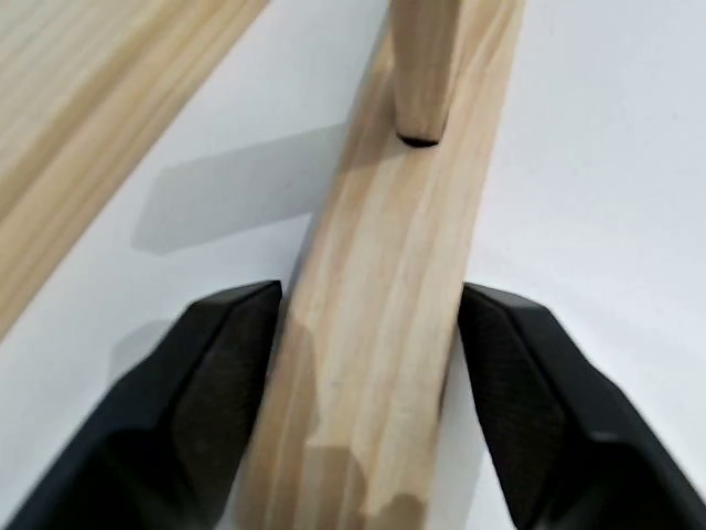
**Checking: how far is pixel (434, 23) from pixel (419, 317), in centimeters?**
6.0 centimeters

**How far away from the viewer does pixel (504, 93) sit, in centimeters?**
10.1 centimeters

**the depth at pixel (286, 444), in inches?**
2.9 inches

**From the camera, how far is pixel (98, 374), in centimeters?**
10.2 centimeters

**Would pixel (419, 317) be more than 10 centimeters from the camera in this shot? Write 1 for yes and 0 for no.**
0

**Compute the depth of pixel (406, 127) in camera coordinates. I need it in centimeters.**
9.1 centimeters

